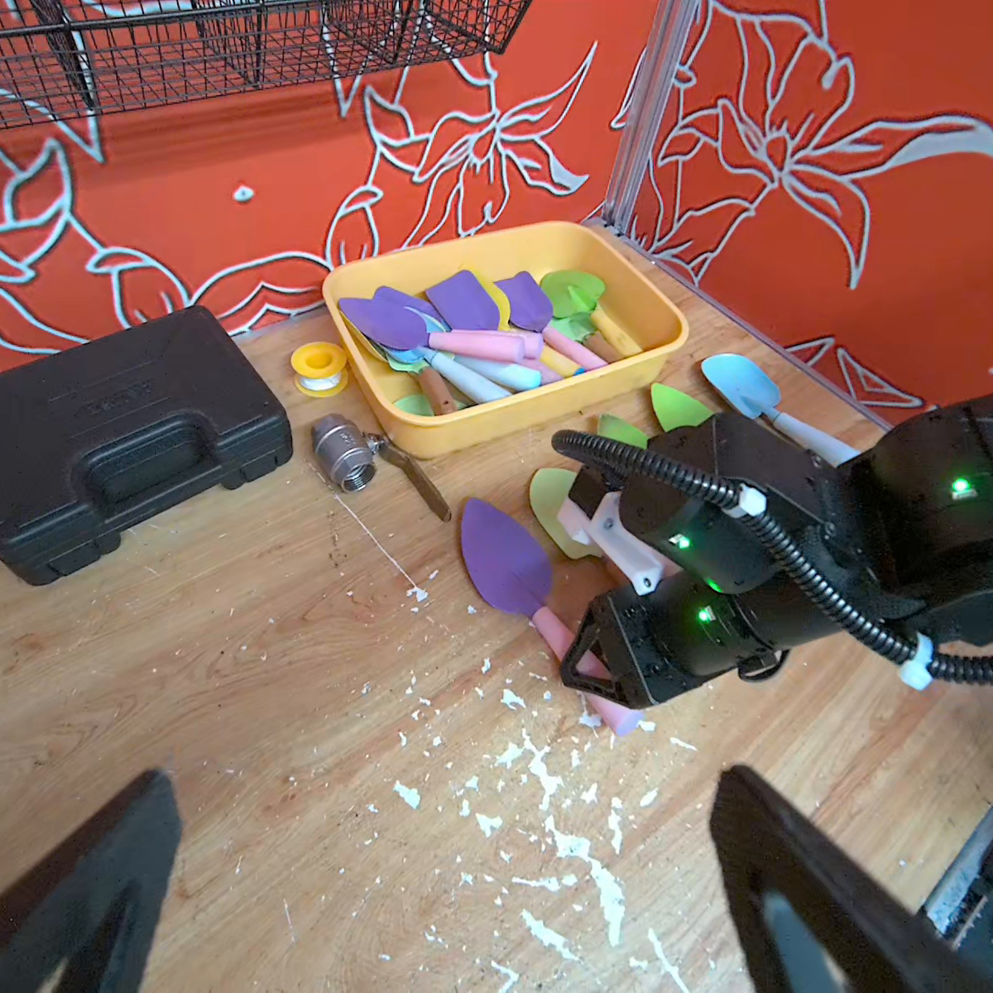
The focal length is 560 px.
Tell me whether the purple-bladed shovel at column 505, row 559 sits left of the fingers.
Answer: no
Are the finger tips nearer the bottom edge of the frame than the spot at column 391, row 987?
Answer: no
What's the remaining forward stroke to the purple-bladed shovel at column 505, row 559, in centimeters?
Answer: ~33.8cm
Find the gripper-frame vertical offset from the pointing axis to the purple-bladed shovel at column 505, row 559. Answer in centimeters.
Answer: 18.6cm down
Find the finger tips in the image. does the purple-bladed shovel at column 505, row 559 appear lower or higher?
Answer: higher
